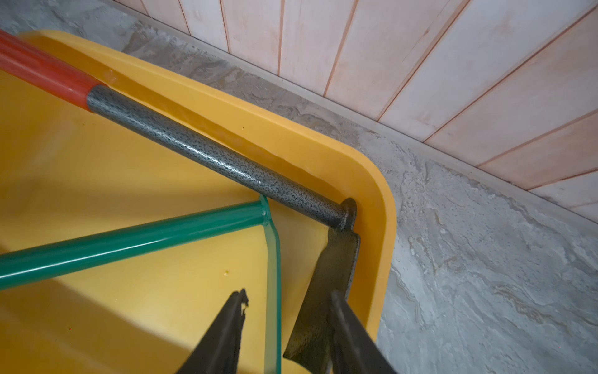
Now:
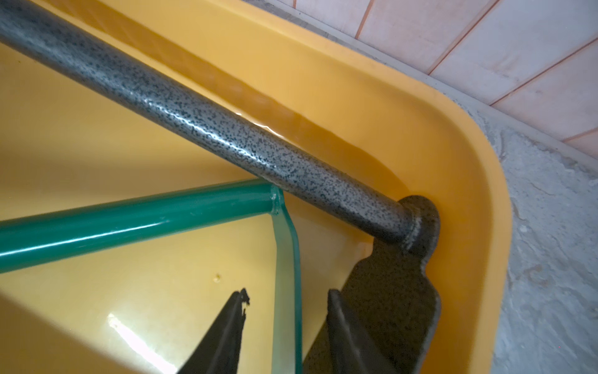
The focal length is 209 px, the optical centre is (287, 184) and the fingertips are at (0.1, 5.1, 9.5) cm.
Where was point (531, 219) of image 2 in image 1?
[448, 224]
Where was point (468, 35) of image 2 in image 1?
[396, 98]
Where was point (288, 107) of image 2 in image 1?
[273, 154]
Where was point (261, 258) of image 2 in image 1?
[257, 257]
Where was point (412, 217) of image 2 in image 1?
[344, 211]
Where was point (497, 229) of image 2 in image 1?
[388, 215]
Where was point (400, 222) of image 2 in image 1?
[338, 214]
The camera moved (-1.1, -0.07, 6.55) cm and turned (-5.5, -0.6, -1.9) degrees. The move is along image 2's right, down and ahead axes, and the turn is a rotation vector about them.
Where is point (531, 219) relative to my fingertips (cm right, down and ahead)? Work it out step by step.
Match in image 1: (448, 224)
Lens distortion: small
Corrected for the turn = (448, 224) rotated by (5.5, 0.6, 1.9) degrees = (448, 209)
Shift in x = 448 - 531 = -83 px
Pixels from centre = 448 - 287 = 161 px
Depth = (focal length * move right - pixels from centre * move ahead) / shift = (209 * (-1.1) - 161 * 6.55) / (-83) = (-229.9 - 1054.55) / (-83) = -1284.45 / (-83) = 15.5 cm
Right of the camera ≈ 18.2 cm
Down from the camera ≈ 2.4 cm
From the fingertips = (right, down, depth) - fingertips = (18.2, 2.4, 15.5) - (0.1, 5.1, 9.5) = (18.1, -2.7, 6.0) cm
Is that point where the fingertips would close? no
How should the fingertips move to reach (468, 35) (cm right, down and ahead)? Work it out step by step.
Match in image 1: (396, 98)
Lens distortion: small
Corrected for the turn = (396, 98) rotated by (5.5, 0.6, 1.9) degrees = (407, 77)
Shift in x = 407 - 468 = -61 px
Pixels from centre = 407 - 287 = 120 px
Depth = (focal length * move right - pixels from centre * move ahead) / shift = (209 * (-1.1) - 120 * 6.55) / (-61) = (-229.9 - 786) / (-61) = -1015.9 / (-61) = 16.7 cm
Right of the camera ≈ 14.6 cm
Down from the camera ≈ -11.1 cm
From the fingertips = (right, down, depth) - fingertips = (14.6, -11.1, 16.7) - (0.1, 5.1, 9.5) = (14.5, -16.2, 7.2) cm
Is that point where the fingertips would close? no
